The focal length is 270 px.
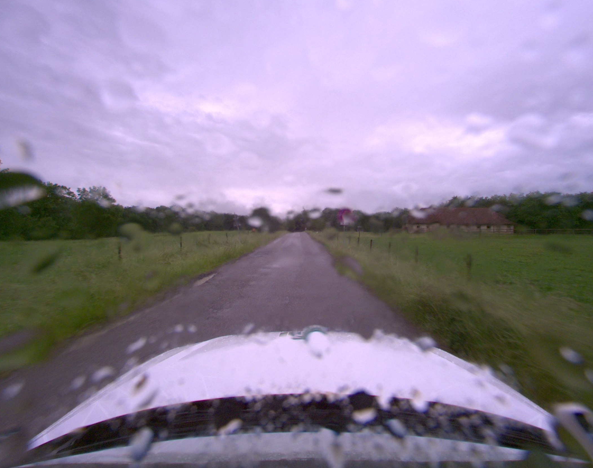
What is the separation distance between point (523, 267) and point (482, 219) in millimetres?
77312

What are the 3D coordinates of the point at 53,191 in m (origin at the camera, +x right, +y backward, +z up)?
(-66.13, -74.05, 11.56)

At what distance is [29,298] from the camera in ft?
15.6

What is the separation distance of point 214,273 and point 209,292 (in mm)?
3225

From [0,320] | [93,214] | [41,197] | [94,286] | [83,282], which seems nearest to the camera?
[0,320]

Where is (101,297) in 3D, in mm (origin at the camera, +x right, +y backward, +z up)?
(-3910, -5501, -1252)

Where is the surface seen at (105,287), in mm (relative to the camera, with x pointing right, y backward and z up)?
(-3905, -5601, -1069)

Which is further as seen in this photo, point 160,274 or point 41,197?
point 41,197

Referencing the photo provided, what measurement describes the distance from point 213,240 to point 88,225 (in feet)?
180

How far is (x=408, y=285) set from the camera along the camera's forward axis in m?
5.25

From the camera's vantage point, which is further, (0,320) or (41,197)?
(41,197)

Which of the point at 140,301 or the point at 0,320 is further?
the point at 140,301

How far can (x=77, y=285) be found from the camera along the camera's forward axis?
5025 mm

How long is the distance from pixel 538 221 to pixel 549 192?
28.7ft

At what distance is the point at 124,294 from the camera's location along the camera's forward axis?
5.63 metres

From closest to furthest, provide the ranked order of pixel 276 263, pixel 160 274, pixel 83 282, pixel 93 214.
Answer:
1. pixel 83 282
2. pixel 160 274
3. pixel 276 263
4. pixel 93 214

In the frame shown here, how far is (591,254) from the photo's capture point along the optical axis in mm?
18835

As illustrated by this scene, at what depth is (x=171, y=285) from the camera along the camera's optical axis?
7.29m

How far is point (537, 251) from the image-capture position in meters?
20.4

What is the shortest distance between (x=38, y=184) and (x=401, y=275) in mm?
104572

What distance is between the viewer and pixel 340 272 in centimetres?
996

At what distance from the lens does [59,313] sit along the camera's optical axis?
4333 millimetres

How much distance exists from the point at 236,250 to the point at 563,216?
90.5 metres
